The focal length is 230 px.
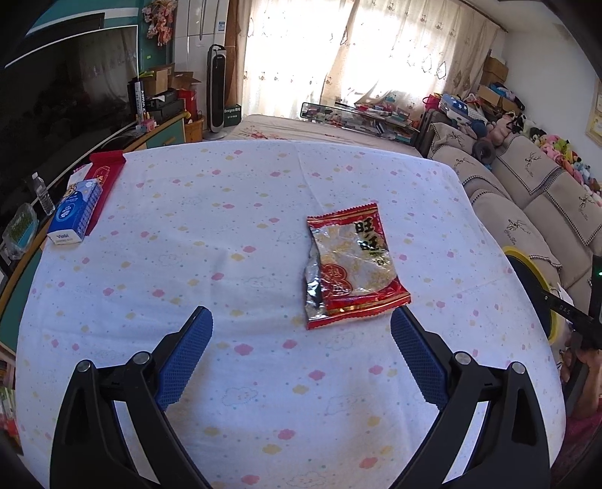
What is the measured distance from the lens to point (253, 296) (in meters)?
0.160

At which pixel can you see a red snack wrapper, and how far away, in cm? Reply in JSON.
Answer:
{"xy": [354, 265], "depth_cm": 17.7}

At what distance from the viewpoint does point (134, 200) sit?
20.8 cm

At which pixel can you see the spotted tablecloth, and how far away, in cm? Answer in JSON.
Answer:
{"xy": [211, 211], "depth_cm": 21.2}

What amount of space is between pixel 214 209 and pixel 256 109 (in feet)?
8.680

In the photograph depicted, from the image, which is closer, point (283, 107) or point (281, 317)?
point (281, 317)

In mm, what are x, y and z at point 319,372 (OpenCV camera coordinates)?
(13, 78, 130)

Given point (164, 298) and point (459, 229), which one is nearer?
point (164, 298)

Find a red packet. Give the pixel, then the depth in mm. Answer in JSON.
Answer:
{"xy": [105, 177], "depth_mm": 207}

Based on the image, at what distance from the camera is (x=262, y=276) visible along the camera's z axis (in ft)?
0.566

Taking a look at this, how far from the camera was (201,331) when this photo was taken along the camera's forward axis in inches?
3.70

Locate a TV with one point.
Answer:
(64, 90)

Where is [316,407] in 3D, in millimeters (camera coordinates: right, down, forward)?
(10, 95, 114)

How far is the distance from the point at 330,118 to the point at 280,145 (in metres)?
2.226

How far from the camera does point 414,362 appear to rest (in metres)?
0.078

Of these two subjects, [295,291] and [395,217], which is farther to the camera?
[395,217]

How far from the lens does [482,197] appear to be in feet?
3.532

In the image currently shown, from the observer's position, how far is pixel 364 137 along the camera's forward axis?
1.954m

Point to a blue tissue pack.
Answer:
(75,211)

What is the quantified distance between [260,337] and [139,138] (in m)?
1.590

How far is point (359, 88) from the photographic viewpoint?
2.116 metres

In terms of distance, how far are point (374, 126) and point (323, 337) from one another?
2.453m
